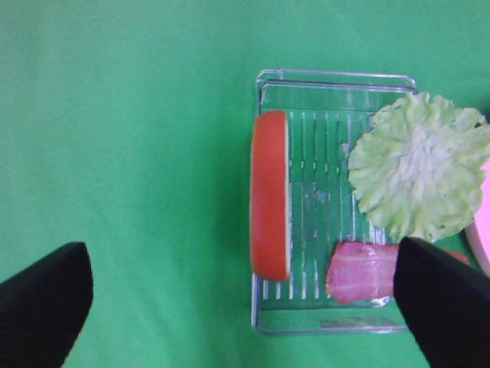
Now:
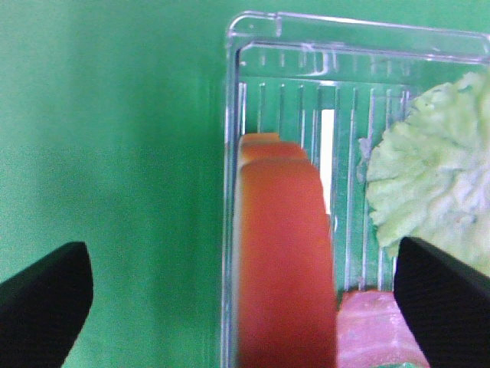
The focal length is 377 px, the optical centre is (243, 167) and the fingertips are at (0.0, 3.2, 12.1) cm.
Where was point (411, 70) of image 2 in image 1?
[369, 101]
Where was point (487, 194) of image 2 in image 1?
[416, 166]
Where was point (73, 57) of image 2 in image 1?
[177, 99]
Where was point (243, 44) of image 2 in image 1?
[263, 83]
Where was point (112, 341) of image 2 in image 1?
[191, 259]
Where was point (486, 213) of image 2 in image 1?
[417, 177]
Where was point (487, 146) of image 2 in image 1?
[412, 138]
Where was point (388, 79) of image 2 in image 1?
[358, 108]
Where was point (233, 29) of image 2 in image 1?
[257, 77]
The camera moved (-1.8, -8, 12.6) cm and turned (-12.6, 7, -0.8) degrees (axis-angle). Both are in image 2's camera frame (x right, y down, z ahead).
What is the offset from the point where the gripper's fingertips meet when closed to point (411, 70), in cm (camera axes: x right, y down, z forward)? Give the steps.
Same point in image 1: (369, 101)
Lens distortion: small
With the camera's turn undone = (369, 101) rotated by (12.6, -7, 0.8) degrees = (327, 16)
Parallax in x = 327 − 411 = -84 px
Pixels from centre = 327 − 243 = 84 px
Depth = (focal length × move right − pixels from centre × move ahead) / parallax = (377 × (-1.8) − 84 × 12.6) / (-84) = (-678.6 − 1058.4) / (-84) = -1737 / (-84) = 20.7 cm
Right of the camera ≈ 9.1 cm
Down from the camera ≈ -5.2 cm
From the fingertips = (right, down, depth) − fingertips = (9.1, -5.2, 20.7) − (0.0, 3.2, 12.1) = (9.1, -8.4, 8.6) cm
If I closed now, would that point be between the fingertips? no
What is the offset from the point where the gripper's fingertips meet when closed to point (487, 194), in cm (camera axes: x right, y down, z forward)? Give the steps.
Same point in image 1: (416, 166)
Lens distortion: small
With the camera's turn undone = (416, 166) rotated by (12.6, -7, 0.8) degrees = (367, 86)
Parallax in x = 367 − 487 = -120 px
Pixels from centre = 367 − 243 = 124 px
Depth = (focal length × move right − pixels from centre × move ahead) / parallax = (377 × (-1.8) − 124 × 12.6) / (-120) = (-678.6 − 1562.4) / (-120) = -2241 / (-120) = 18.7 cm
Right of the camera ≈ 11.9 cm
Down from the camera ≈ 1.3 cm
From the fingertips = (right, down, depth) − fingertips = (11.9, 1.3, 18.7) − (0.0, 3.2, 12.1) = (11.9, -1.9, 6.6) cm
If I closed now, would that point be between the fingertips? no
